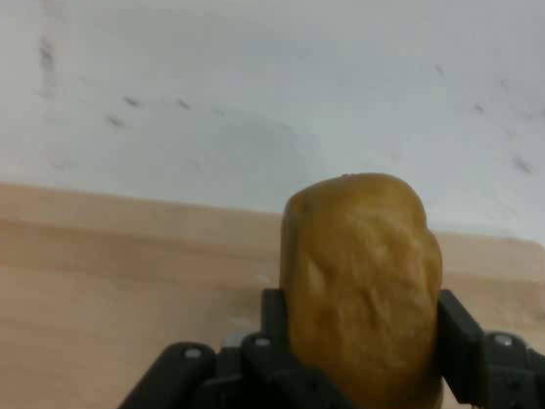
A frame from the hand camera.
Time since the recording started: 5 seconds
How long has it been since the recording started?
5 seconds
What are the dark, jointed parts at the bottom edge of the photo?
They are the fingers of a gripper.
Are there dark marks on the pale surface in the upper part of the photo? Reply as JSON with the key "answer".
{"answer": "yes"}
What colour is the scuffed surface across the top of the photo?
It is a whitish grey.
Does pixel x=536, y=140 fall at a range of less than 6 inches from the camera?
No.
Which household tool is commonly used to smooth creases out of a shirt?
An iron
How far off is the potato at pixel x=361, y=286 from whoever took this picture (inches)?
5.9
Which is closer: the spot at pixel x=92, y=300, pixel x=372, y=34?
spot at pixel x=92, y=300
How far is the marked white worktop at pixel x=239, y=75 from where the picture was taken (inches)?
14.2
